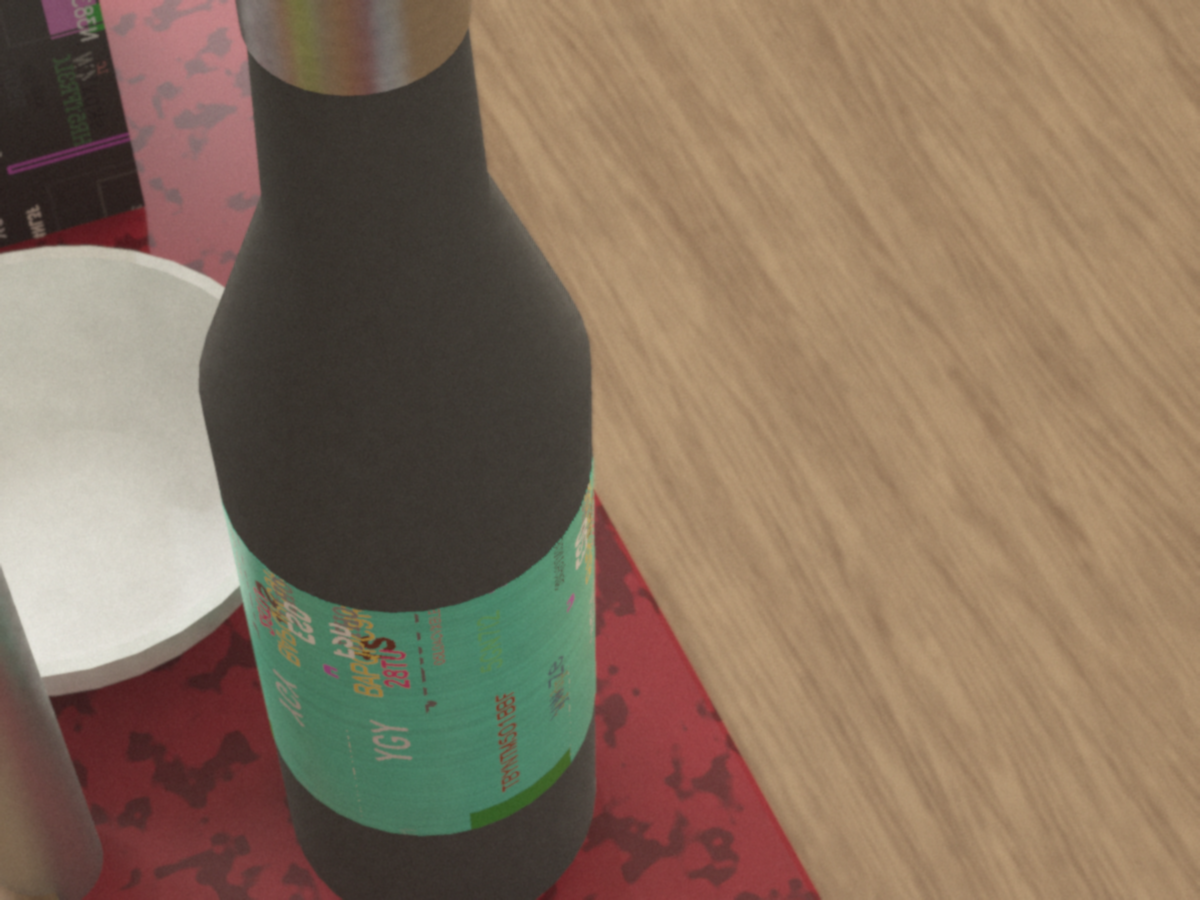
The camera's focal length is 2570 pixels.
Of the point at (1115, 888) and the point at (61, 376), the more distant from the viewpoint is the point at (1115, 888).
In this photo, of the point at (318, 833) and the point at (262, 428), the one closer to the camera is the point at (262, 428).
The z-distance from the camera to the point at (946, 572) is 64.6 inches.
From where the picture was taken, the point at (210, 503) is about 21.2 inches away.
